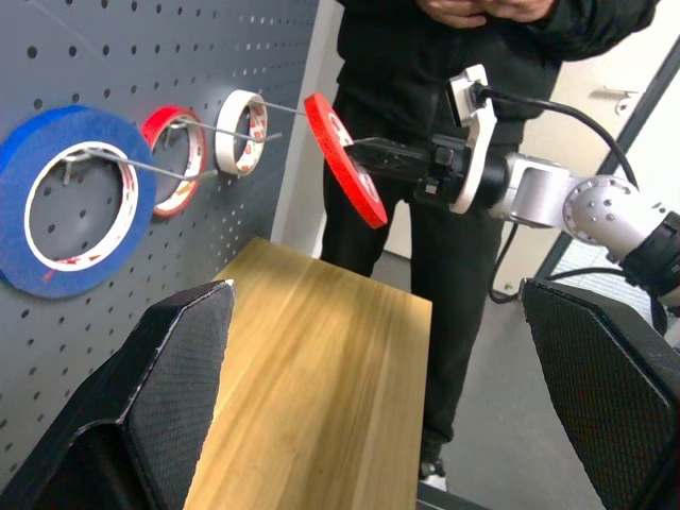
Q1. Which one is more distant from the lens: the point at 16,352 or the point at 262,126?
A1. The point at 262,126

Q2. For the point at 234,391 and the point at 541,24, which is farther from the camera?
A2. The point at 541,24

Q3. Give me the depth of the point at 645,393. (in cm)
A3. 6.3 cm

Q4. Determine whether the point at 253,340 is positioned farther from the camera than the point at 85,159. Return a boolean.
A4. True

